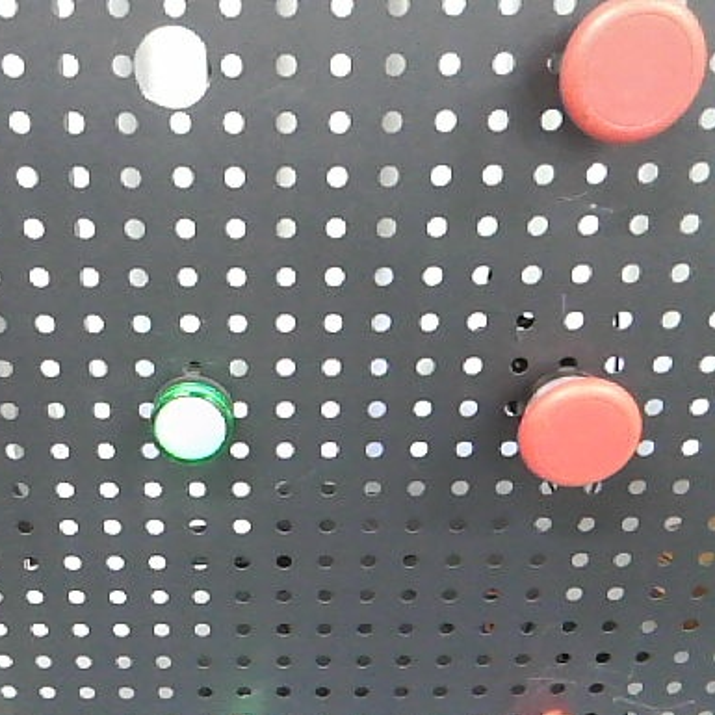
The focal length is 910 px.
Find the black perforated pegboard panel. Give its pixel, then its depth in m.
(123, 444), 0.321 m
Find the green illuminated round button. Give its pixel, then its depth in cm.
(192, 418), 30.2 cm
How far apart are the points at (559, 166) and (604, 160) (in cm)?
1.4
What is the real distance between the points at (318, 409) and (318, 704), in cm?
13.1
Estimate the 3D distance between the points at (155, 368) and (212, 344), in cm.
2.1
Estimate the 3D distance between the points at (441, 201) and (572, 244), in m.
0.046
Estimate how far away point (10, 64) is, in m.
0.266
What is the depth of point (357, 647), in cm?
36.0
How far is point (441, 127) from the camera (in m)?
0.276
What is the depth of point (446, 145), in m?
0.277
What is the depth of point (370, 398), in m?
0.313
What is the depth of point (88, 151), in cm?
27.6
